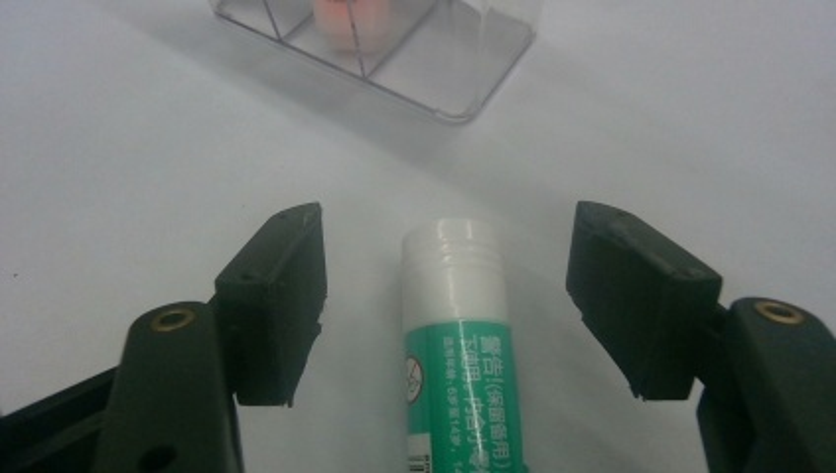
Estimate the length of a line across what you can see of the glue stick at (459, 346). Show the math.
Physical size: about 2.3 cm
Opposite edges: (407, 349), (512, 344)
Size in pixels = sqrt((512 - 407)^2 + (349 - 344)^2) = 105 px
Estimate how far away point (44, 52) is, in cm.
17.6
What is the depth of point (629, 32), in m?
0.168
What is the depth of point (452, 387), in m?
0.087
